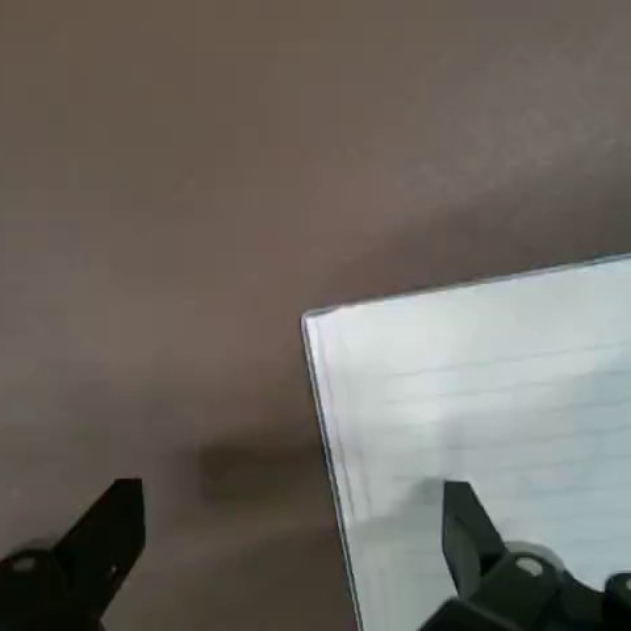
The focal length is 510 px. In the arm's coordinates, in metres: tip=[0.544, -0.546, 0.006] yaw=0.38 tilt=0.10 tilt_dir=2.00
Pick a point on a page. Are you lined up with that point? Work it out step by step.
Page: at (556, 422)
Spot straight below the gripper: (298, 475)
Offset right in the image ≈ 0.079 m
Offset up in the image ≈ 0.020 m
Image right, in the arm's axes = (cos(yaw), sin(yaw)) = (cos(0.38), sin(0.38)) = (0.929, 0.371)
Image up, in the arm's axes = (-sin(yaw), cos(yaw)) = (-0.371, 0.929)
Move = offset right × image right + offset up × image up = 0.079 × (0.929, 0.371) + 0.020 × (-0.371, 0.929) = (0.066, 0.048) m
New position = tip + move = (0.544, -0.546) + (0.066, 0.048) = (0.610, -0.498) m
Length of the move = √(0.066² + 0.048²) = 0.082 m
Lined up (within 0.02 m)? 0.082 ≥ 0.02, so no
